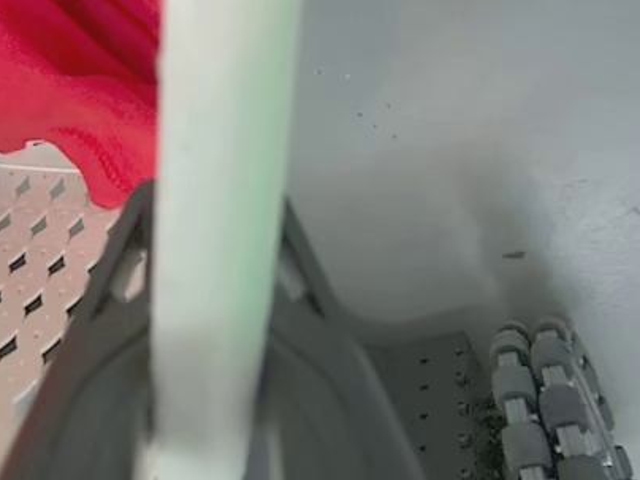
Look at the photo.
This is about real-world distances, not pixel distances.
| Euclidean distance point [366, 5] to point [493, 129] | 67 millimeters. |
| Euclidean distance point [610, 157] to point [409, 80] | 78 millimeters. |
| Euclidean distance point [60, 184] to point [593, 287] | 211 millimeters. |
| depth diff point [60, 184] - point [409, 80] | -52 millimeters. |
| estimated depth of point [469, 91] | 300 millimeters. |
